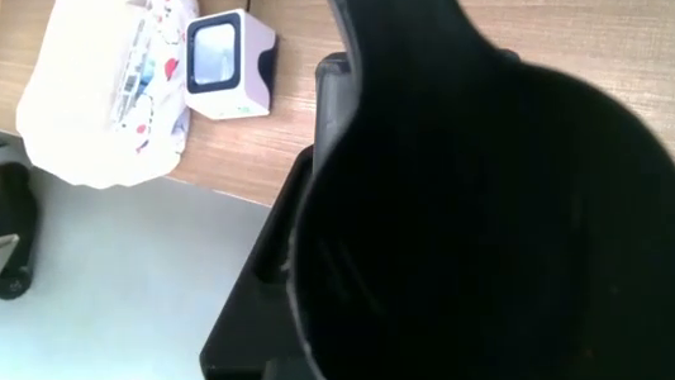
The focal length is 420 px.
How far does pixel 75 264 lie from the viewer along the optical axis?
1700 mm

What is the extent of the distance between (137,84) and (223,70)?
15.8 centimetres

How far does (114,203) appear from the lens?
5.449ft

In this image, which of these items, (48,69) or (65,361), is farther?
(65,361)

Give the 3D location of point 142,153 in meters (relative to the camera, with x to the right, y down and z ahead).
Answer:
(-0.247, -0.046, 0.532)

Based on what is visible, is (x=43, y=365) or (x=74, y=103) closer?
(x=74, y=103)

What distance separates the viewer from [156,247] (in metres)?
1.52

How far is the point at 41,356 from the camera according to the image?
5.499ft

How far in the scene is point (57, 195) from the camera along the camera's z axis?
1.83 meters

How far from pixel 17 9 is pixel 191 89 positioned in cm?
60.7

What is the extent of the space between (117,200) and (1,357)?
835mm

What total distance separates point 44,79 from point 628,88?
0.70m

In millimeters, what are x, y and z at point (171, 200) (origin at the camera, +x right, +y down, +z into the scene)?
(-599, 37, 1522)

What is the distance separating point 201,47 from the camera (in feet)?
1.61

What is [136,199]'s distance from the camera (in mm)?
1608

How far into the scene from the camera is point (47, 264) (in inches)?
69.84

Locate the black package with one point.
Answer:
[484,204]
